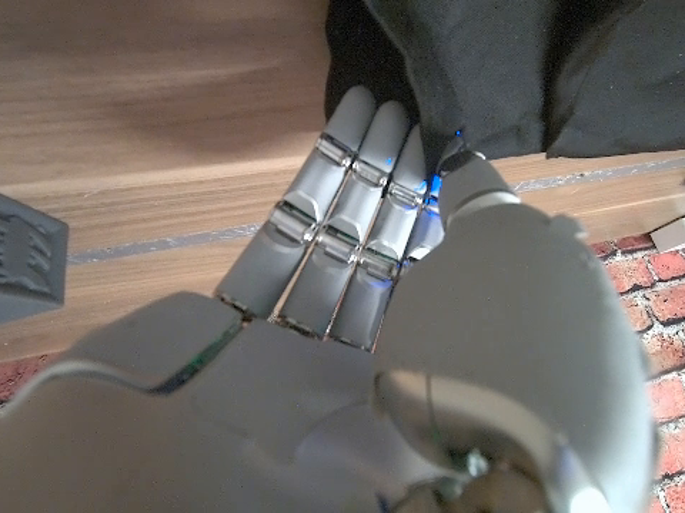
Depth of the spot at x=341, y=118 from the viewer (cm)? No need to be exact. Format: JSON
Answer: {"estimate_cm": 12}
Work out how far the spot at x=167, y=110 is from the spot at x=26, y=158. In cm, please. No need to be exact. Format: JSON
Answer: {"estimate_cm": 8}
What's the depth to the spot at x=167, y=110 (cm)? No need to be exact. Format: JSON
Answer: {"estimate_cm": 16}
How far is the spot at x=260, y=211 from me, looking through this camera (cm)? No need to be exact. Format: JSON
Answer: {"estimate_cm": 26}
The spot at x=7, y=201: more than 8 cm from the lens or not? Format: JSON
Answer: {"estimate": true}
